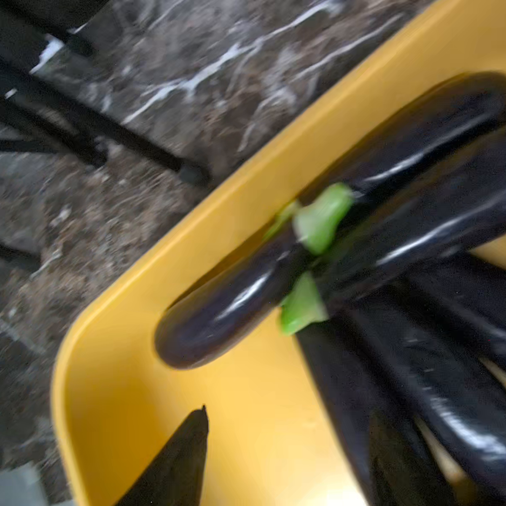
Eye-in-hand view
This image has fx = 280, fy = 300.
> If you want to line up with the yellow bin located at x=121, y=399, is it a left or a right move?
1. right
2. left
2. left
> How much does the wrist need to advance for the fingertips to be even with the yellow bin located at x=121, y=399?
1. 14.9 cm
2. 7.0 cm
3. 31.7 cm
2. 7.0 cm
